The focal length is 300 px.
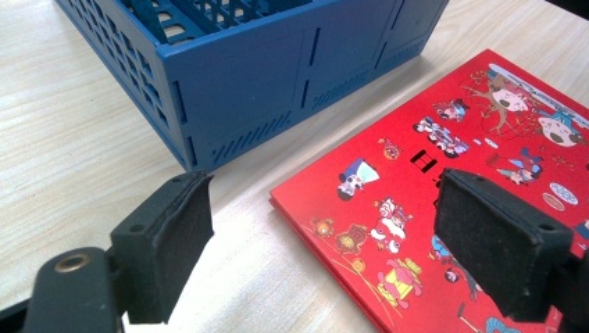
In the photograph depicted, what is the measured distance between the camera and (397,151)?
0.621ft

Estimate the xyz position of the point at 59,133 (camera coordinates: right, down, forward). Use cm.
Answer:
(-15.0, -2.0, 19.1)

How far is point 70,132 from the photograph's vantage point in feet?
0.63

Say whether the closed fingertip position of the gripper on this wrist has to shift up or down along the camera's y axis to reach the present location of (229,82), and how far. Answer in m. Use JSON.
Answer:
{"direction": "up", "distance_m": 0.047}

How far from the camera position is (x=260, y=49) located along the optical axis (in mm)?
143

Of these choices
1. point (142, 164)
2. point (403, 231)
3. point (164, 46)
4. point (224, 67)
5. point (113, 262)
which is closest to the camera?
point (113, 262)

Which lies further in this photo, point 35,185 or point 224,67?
point 35,185

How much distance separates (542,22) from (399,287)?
420 mm

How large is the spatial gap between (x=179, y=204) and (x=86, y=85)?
20.0 centimetres

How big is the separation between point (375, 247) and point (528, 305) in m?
0.09

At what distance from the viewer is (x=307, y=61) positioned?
6.93 inches

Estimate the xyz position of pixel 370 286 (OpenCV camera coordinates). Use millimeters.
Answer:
(36, 57, 142)

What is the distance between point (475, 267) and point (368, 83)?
0.21m

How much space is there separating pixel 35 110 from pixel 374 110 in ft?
0.80

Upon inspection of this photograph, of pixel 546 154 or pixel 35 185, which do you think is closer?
pixel 35 185

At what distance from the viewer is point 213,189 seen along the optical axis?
7.25 inches

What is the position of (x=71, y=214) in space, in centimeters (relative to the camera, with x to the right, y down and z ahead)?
(-12.2, 2.7, 16.4)

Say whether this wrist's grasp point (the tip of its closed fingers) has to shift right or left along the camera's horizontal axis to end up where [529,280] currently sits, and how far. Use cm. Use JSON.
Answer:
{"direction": "right", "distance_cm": 4.0}

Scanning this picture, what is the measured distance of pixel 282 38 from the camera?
0.485 ft

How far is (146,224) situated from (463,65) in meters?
0.27

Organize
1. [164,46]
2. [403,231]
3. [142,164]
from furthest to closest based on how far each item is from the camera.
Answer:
[142,164] → [403,231] → [164,46]

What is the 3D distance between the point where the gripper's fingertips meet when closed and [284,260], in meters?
0.07

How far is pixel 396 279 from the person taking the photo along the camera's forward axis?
0.14 meters

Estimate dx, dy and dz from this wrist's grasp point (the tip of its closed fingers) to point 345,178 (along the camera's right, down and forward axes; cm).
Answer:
(1.9, 0.1, 6.2)

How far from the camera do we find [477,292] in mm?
145

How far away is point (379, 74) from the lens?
0.26m

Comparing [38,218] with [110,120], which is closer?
[38,218]
